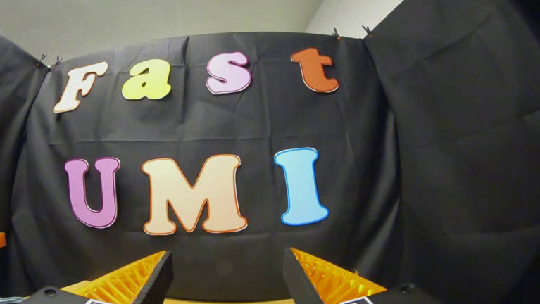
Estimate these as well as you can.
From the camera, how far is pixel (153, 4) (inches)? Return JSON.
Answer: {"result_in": 62.0}
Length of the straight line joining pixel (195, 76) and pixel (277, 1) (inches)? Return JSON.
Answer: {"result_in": 70.6}
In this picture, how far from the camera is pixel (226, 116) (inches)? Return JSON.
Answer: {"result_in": 34.1}
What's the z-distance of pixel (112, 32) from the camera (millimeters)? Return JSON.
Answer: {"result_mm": 1758}
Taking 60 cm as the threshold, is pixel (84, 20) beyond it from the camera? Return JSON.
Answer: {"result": true}
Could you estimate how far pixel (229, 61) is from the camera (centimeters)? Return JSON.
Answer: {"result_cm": 95.4}
